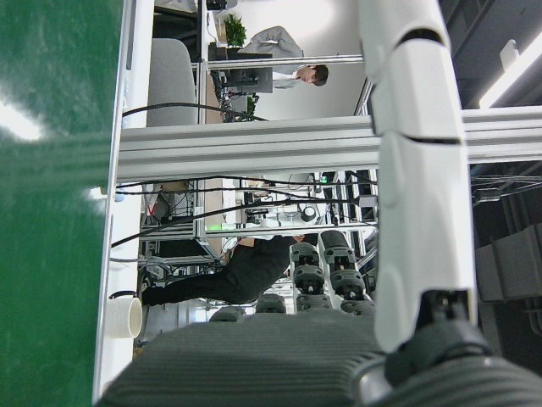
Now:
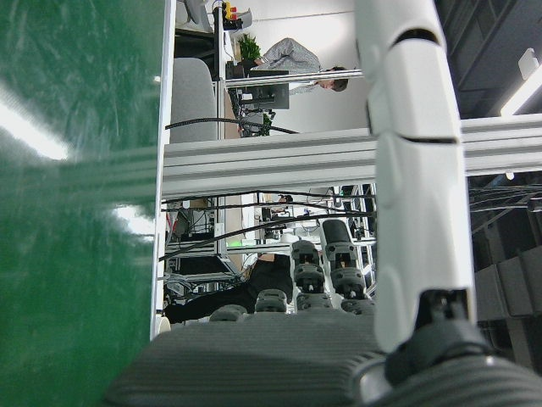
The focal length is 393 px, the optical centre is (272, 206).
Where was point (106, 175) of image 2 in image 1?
[53, 160]
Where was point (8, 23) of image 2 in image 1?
out of view
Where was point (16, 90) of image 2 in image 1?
out of view
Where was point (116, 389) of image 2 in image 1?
on the gripper
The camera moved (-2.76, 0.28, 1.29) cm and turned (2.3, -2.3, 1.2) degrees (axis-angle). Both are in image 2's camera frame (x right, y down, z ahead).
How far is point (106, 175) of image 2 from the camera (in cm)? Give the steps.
Match in image 1: (53, 160)
Lens distortion: small
Corrected for the turn = (53, 160) rotated by (-2.3, 2.3, -1.2) degrees = (73, 181)
Parallax in x = 73 - 106 = -33 px
Pixels from centre = 73 - 272 = -199 px
Depth = (focal length · move right - pixels from centre · move ahead) / parallax = (393 · (-2.76) - (-199) · 1.29) / (-33) = (-1084.68 - (-256.71)) / (-33) = -827.97 / (-33) = 25.1 cm
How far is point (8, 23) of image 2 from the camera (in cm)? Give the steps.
Match in image 1: out of view, so can't triangulate
Depth ≈ 16.8 cm
